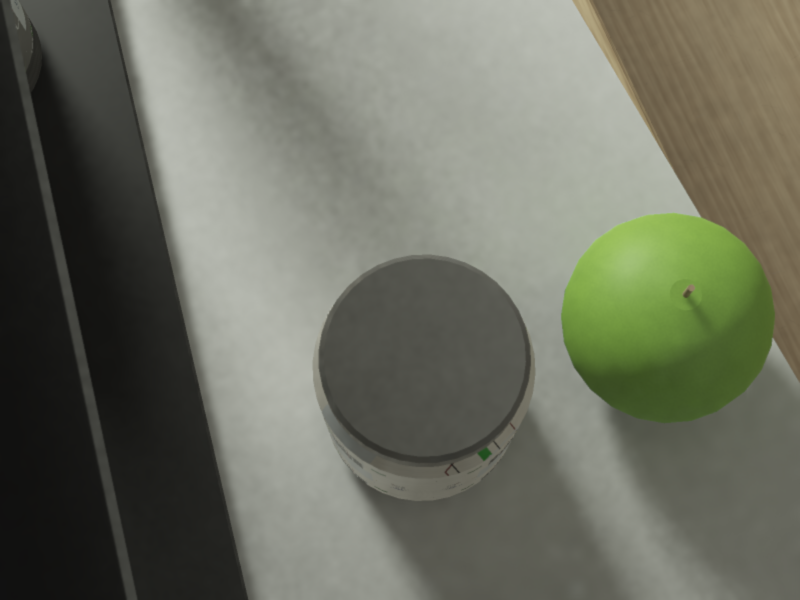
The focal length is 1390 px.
[INFO] the spot at [474, 256] depth estimate (inches): 23.2
[INFO] the spot at [504, 350] depth estimate (inches): 18.5
[INFO] Distance (the spot at [17, 99], the jar at [423, 376]) (inches): 7.3
[INFO] distance camera to the spot at [297, 127] (inches): 23.7
[INFO] viewer distance to the spot at [515, 48] (inches): 24.1
